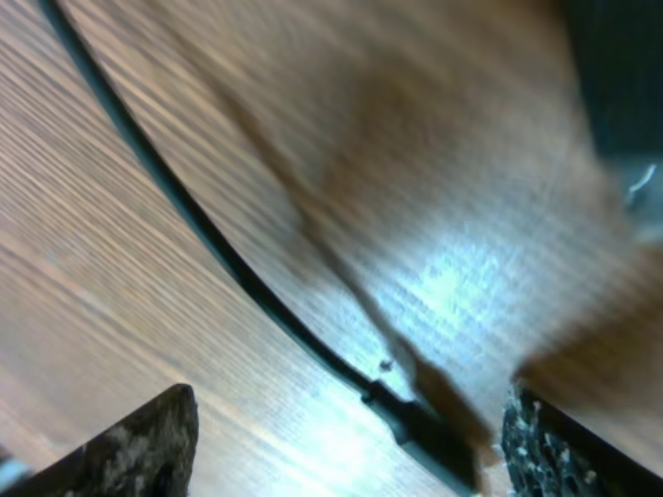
range to pixel 550,326:
8.3 cm.
pixel 597,327 observed depth:
7.9 cm.
depth difference (pixel 62,162 farther than pixel 282,225):
2.6 cm.
distance from pixel 558,234 to pixel 473,286:
1.9 cm.
measured depth of pixel 558,234:
7.4 cm.
line length pixel 282,225 to pixel 62,162:
7.1 cm.
